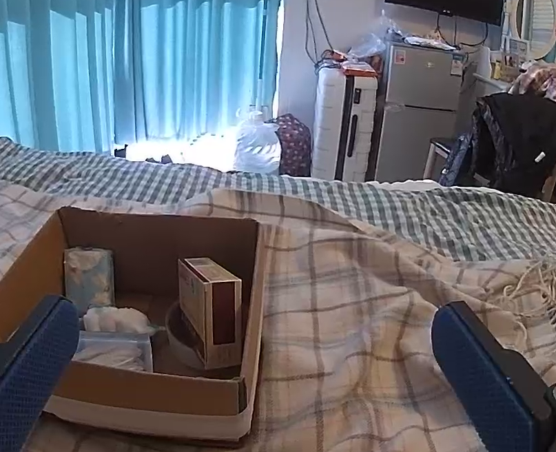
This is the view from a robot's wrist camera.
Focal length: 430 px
Prompt: Need to know if the spot at pixel [110, 115] is further from the camera than the spot at pixel [389, 306].
Response: yes

Prompt: Report the depth value at the spot at pixel [297, 242]. I need it in centimetres. A rough figure will do. Say it as you would aloud.
Response: fifty-two centimetres

Prompt: Estimate, in the real 3D scene, the distance from the spot at pixel [389, 306] to the spot at pixel [110, 115]. I need it in centimetres. A rough figure will do. Say it as you would aloud.
Response: two hundred twenty-two centimetres

Prompt: Measure the straight-line distance from the spot at pixel [156, 448] to the spot at pixel [297, 242]. I need it in centimetres. A rough figure will do. Say it as you would aloud.
Response: thirty centimetres

Prompt: Between the spot at pixel [354, 178] and the spot at pixel [156, 448], which is further from where the shot was taken?
Response: the spot at pixel [354, 178]

Prompt: The spot at pixel [310, 49] — depth? I need it in centimetres. A rough figure will do. Say it as you would aloud.
Response: two hundred twenty-two centimetres

Prompt: distance camera the spot at pixel [139, 107]
I need it in centimetres. A rough figure will do. Say it as you would aloud.
Response: two hundred forty centimetres

Prompt: I want to know how far the spot at pixel [354, 178] is from the spot at pixel [139, 107]. I need it in centimetres. A rough figure will do. Say it as you would aloud.
Response: one hundred thirty-four centimetres

